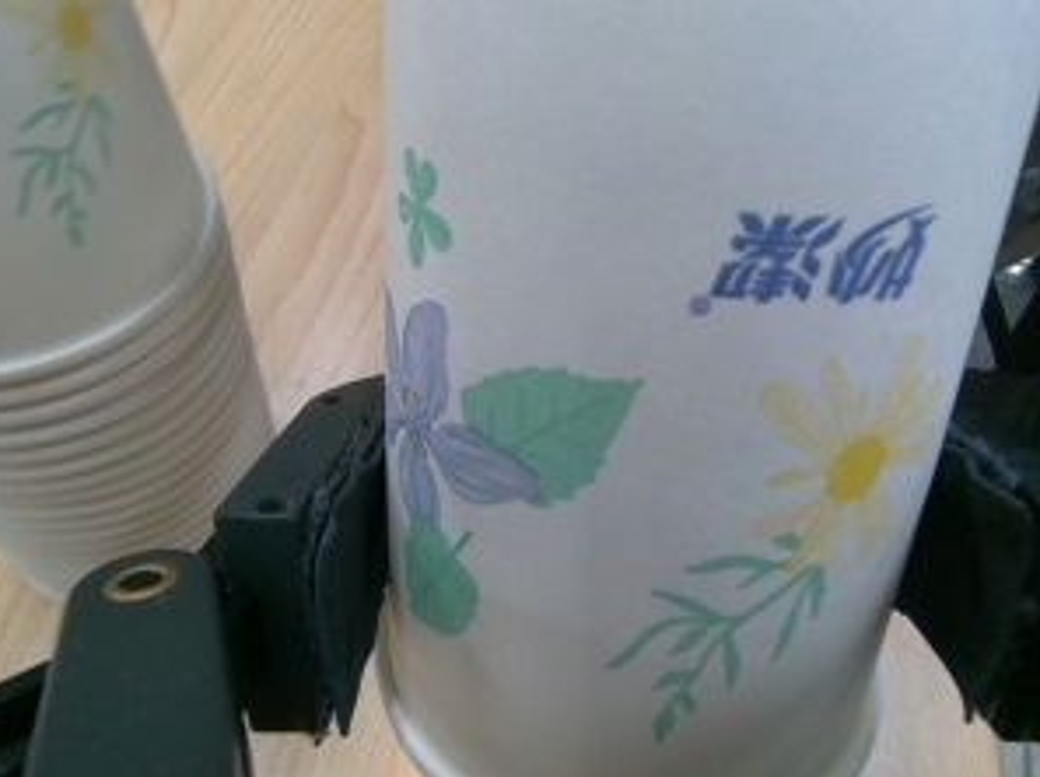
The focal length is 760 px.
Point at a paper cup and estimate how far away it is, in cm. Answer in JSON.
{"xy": [698, 176], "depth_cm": 5.3}
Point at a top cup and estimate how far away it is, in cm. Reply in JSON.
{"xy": [8, 201], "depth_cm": 10.0}
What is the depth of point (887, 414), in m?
0.064
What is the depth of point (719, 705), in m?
0.074
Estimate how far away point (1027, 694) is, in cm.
7.7
